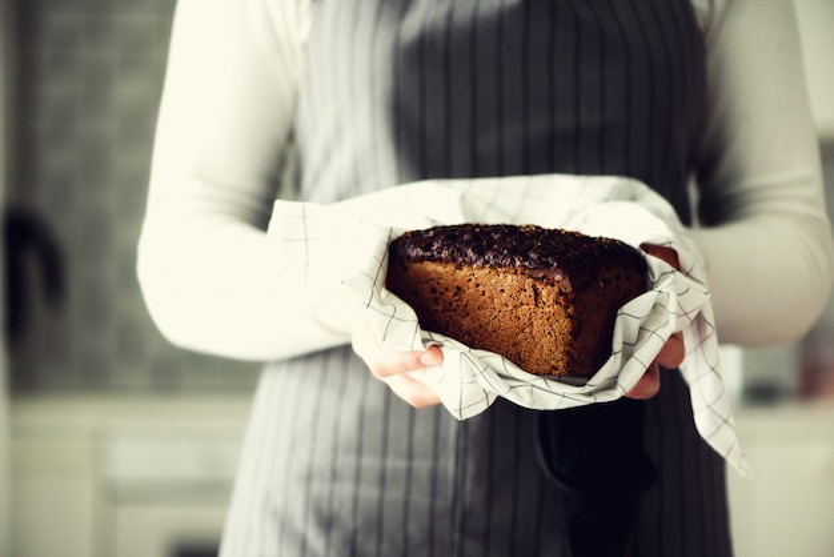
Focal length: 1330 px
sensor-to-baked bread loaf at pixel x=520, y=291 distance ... 97.1 centimeters
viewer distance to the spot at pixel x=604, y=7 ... 111.7 centimeters
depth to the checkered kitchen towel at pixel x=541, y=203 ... 104.8 centimeters
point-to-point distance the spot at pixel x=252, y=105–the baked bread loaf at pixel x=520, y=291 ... 30.6 centimeters
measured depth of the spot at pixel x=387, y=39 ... 110.9 centimeters
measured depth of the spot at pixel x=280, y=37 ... 114.3 centimeters
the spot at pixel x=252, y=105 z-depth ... 112.3 centimeters
